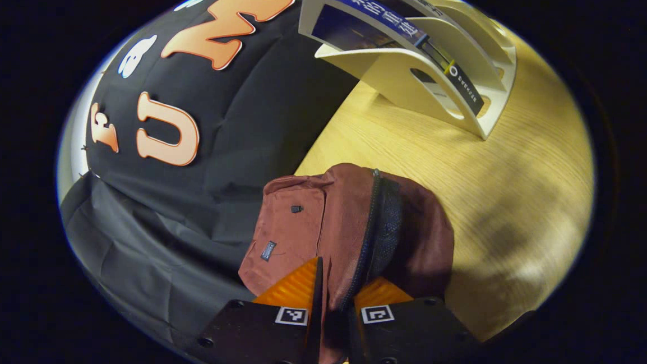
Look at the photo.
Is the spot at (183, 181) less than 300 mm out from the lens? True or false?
false
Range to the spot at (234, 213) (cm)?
Approximately 71.1 cm.
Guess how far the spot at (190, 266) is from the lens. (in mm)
Depth: 482 mm.
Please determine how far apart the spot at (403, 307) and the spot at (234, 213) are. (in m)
I get 0.787 m.
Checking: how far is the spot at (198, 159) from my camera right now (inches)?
22.0 in or so.
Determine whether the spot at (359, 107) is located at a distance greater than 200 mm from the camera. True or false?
true
